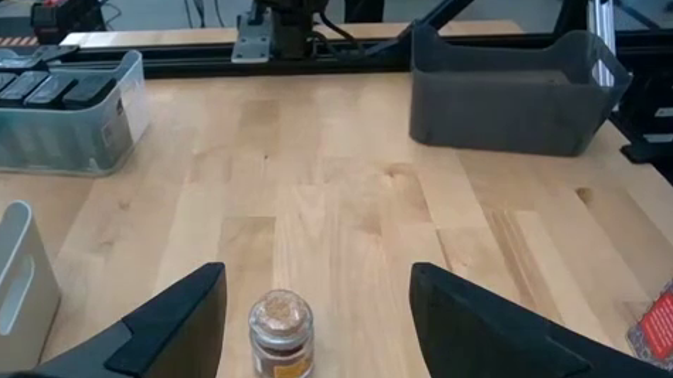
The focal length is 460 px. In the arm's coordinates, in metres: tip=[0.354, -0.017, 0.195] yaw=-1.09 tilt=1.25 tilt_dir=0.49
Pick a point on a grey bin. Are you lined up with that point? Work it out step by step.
Grey bin: at (502, 99)
Spot straight below the gripper: below the picture
Error right in the picture ≈ 0.206 m
Error up in the picture ≈ 0.336 m
Picture right, in the arm's axes = (cos(yaw), sin(yaw)) = (cos(-1.09), sin(-1.09)) = (0.462, -0.887)
Picture up, in the arm's axes = (-sin(yaw), cos(yaw)) = (0.887, 0.462)
Move = error right × picture right + error up × picture up = 0.206 × (0.462, -0.887) + 0.336 × (0.887, 0.462) = (0.393, -0.027) m
Goal = tip + move = (0.354, -0.017) + (0.393, -0.027) = (0.747, -0.044) m
Distance to move = √(0.393² + (-0.027)²) = 0.394 m
Lined up (within 0.02 m)? 0.394 ≥ 0.02, so no
